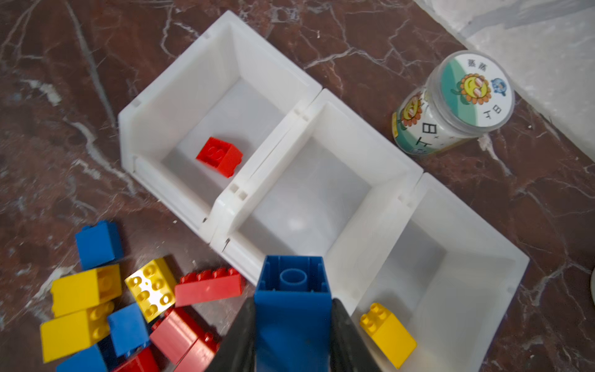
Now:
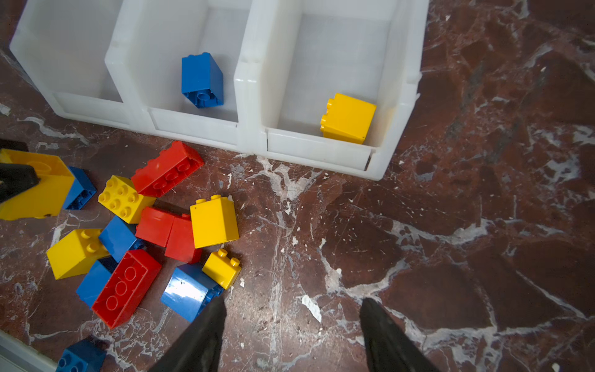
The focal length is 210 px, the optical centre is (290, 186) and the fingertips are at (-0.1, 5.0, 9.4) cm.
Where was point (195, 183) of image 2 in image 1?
[228, 301]
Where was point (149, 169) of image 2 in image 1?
[198, 287]
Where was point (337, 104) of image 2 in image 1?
[390, 324]
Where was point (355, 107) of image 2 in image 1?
[403, 337]
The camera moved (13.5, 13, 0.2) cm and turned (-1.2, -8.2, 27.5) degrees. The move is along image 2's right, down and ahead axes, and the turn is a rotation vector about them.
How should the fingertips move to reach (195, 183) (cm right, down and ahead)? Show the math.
Same point in image 1: (228, 301)
Lens distortion: small
Corrected for the turn = (228, 301) rotated by (1.2, 8.2, -27.5) degrees = (316, 302)
Parallax in x = 316 - 195 = 121 px
Pixels from centre = 316 - 290 = 26 px
Depth = (focal length * move right - pixels from centre * move ahead) / parallax = (210 * 13.5 - 26 * 0.2) / 121 = (2835 - 5.2) / 121 = 2829.8 / 121 = 23.4 cm
Right of the camera = (x - centre x) * depth / focal length = (195 - 290) * 23.4 / 210 = -10.6 cm
Down from the camera = (y - centre y) * depth / focal length = (183 - 186) * 23.4 / 210 = -0.3 cm
From the fingertips = (right, down, depth) - fingertips = (-10.6, -0.3, 23.4) - (-0.1, 5.0, 9.4) = (-10.5, -5.3, 14.0) cm
Between the fingers? no
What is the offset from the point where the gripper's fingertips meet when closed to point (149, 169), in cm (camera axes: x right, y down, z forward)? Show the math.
Same point in image 1: (198, 287)
Lens distortion: small
Corrected for the turn = (198, 287) rotated by (1.2, 8.2, -27.5) degrees = (284, 301)
Parallax in x = 284 - 149 = 135 px
Pixels from centre = 284 - 290 = -6 px
Depth = (focal length * move right - pixels from centre * move ahead) / parallax = (210 * 13.5 - (-6) * 0.2) / 135 = (2835 - (-1.2)) / 135 = 2836.2 / 135 = 21.0 cm
Right of the camera = (x - centre x) * depth / focal length = (149 - 290) * 21.0 / 210 = -14.1 cm
Down from the camera = (y - centre y) * depth / focal length = (169 - 186) * 21.0 / 210 = -1.7 cm
From the fingertips = (right, down, depth) - fingertips = (-14.1, -1.7, 21.0) - (-0.1, 5.0, 9.4) = (-14.0, -6.7, 11.6) cm
Between the fingers? no
